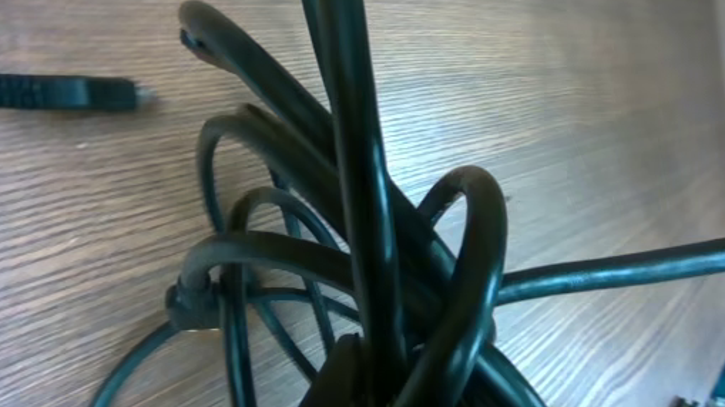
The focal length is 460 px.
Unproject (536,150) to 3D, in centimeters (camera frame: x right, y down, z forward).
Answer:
(13.4, -4.1, 34.8)

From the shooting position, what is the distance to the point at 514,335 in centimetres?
32.0

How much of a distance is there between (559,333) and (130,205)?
0.32 meters

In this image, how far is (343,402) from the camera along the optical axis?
6.8 cm

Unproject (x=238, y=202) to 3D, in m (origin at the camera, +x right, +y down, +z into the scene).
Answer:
(-0.048, 0.000, 0.183)

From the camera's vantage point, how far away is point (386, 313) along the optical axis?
2.87 inches

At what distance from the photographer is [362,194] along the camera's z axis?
69mm

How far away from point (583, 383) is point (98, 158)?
387 millimetres

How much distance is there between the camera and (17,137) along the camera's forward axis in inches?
6.09

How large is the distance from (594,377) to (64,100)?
0.42 metres

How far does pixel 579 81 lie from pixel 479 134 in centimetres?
15.8

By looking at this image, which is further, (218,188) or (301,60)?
(301,60)

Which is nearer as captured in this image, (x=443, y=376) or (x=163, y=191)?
(x=443, y=376)

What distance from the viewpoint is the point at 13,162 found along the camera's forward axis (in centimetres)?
15.4

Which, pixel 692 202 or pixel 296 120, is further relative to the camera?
pixel 692 202

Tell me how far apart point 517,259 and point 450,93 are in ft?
0.42

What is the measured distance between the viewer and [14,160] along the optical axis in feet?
0.51

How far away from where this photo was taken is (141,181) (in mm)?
177

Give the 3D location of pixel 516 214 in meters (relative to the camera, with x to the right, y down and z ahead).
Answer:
(0.111, 0.008, 0.327)

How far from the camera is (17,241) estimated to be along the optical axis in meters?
0.15

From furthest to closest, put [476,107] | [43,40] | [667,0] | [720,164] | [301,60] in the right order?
[720,164]
[667,0]
[476,107]
[301,60]
[43,40]

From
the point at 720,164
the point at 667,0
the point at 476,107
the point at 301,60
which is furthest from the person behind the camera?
the point at 720,164
